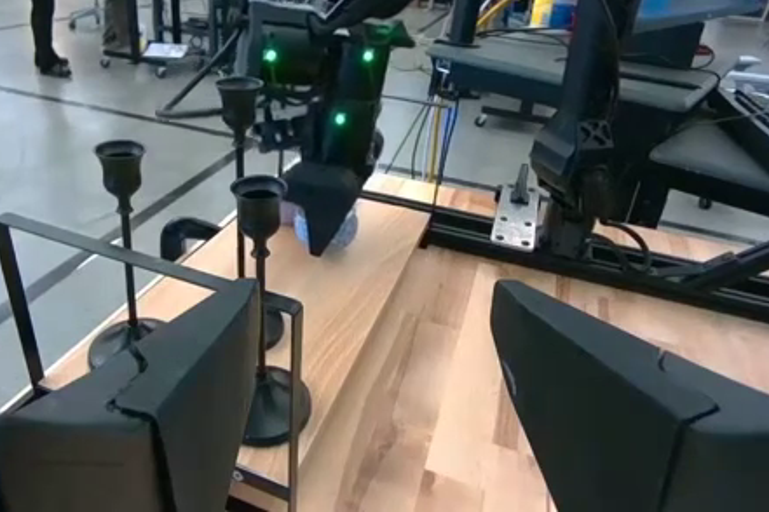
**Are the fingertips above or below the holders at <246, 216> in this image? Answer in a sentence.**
In the image, the fingertips are below the holders at <246, 216>.

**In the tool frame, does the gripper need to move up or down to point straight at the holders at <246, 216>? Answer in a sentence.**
You'd move down.

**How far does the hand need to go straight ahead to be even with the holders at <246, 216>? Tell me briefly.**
26.6 centimeters or so.

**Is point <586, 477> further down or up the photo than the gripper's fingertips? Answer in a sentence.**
Point <586, 477> is further down in the photo.

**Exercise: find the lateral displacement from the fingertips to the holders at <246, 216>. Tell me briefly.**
Best guess: 6.7 centimeters left.

